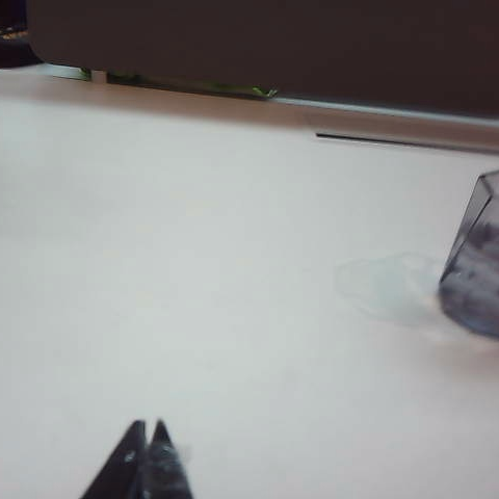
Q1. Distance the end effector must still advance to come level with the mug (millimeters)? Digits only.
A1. 213

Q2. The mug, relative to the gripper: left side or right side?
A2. right

